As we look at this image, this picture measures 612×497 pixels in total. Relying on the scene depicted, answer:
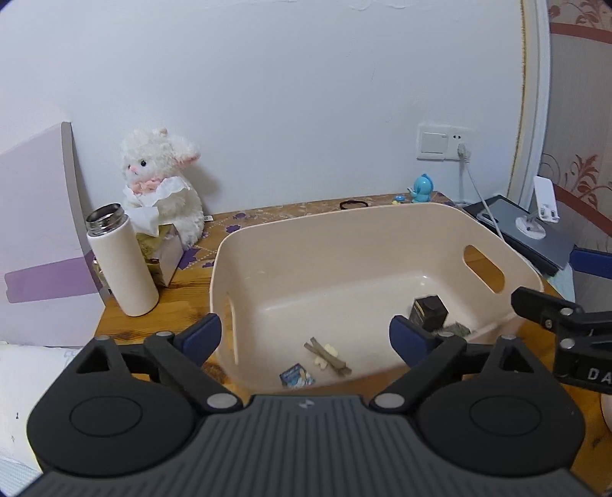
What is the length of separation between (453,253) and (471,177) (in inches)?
18.82

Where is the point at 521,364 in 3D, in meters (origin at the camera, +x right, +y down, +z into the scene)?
(0.070, 0.038, 0.068)

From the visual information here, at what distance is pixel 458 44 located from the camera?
18.94 inches

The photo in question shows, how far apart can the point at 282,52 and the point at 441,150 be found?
1.457 feet

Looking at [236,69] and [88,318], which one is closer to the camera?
[236,69]

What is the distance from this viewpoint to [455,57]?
49.9 cm

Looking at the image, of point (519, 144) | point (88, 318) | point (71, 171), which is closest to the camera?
point (71, 171)

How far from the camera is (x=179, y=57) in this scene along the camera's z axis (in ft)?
1.346

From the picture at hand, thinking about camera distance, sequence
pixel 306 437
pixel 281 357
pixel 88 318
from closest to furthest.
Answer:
pixel 306 437
pixel 281 357
pixel 88 318

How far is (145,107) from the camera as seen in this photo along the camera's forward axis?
44.6 cm

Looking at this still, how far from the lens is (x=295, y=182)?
0.611m

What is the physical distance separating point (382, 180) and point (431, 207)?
0.326m

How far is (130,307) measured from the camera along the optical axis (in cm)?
33.9

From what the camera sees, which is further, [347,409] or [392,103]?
[392,103]

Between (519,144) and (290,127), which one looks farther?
(519,144)

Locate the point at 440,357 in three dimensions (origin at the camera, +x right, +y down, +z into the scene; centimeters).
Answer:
(4.2, 3.4, 7.9)

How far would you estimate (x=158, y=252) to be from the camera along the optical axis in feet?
1.275

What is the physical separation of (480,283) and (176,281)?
17.13 inches

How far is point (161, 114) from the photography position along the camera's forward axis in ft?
1.522

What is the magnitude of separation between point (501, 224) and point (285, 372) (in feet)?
2.077

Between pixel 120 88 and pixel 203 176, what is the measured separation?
270 mm

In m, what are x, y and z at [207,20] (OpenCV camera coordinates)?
(-0.186, -0.430, 0.382)

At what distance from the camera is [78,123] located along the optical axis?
0.413 metres
